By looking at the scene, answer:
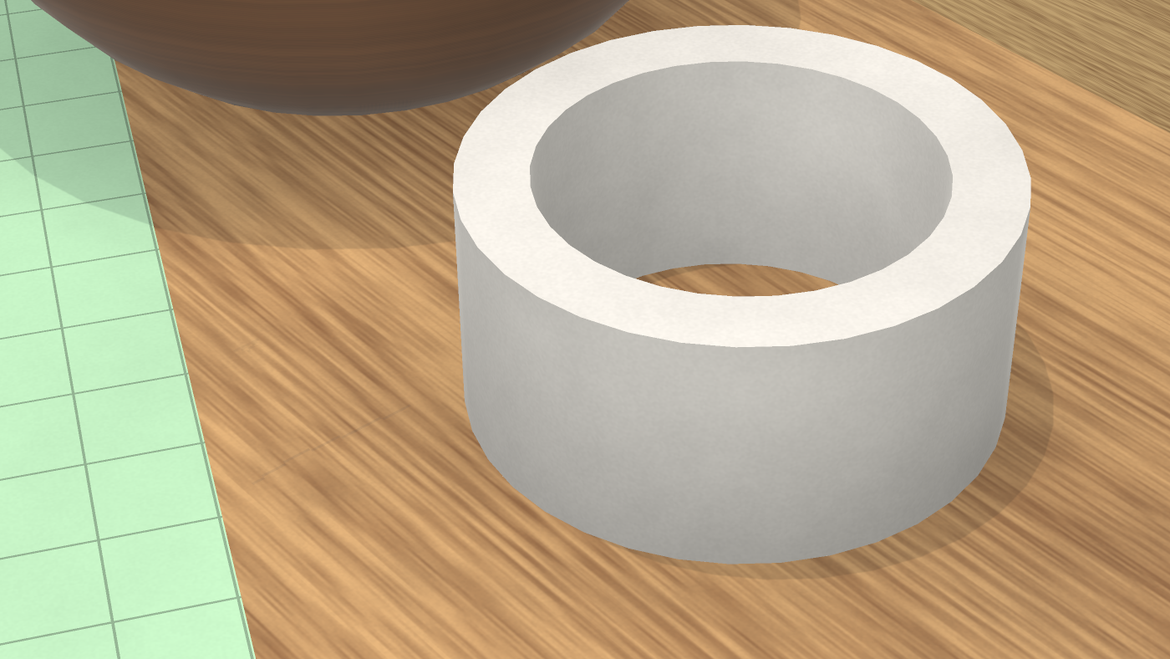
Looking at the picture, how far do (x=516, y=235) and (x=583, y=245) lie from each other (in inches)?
2.23

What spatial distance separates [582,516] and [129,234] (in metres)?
0.133

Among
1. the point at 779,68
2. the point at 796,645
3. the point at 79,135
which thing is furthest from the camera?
the point at 79,135

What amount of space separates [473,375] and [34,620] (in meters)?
0.089

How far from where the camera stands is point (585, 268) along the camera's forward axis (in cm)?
40.9

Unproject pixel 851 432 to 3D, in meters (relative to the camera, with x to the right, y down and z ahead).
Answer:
(0.045, 0.017, 0.405)

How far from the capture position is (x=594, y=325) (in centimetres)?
39.7

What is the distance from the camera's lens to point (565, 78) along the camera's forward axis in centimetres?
45.8

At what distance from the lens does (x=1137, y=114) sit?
5.472 ft

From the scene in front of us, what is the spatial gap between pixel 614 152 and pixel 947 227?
77 millimetres

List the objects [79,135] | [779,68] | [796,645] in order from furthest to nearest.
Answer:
[79,135]
[779,68]
[796,645]

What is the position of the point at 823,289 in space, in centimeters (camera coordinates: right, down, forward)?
(4.0, -0.7, 40.3)

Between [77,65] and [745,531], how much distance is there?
22.4 centimetres

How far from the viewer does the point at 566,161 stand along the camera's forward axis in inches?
17.94

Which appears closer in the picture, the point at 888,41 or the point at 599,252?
the point at 599,252

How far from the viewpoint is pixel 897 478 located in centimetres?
41.7

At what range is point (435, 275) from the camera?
19.26 inches

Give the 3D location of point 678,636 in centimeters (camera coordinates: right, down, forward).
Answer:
(1.6, 5.2, 40.6)

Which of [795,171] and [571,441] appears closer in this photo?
[571,441]

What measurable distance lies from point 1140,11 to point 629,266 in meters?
1.376

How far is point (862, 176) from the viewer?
46.6cm

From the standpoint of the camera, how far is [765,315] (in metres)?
0.397

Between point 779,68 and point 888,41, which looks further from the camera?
point 888,41
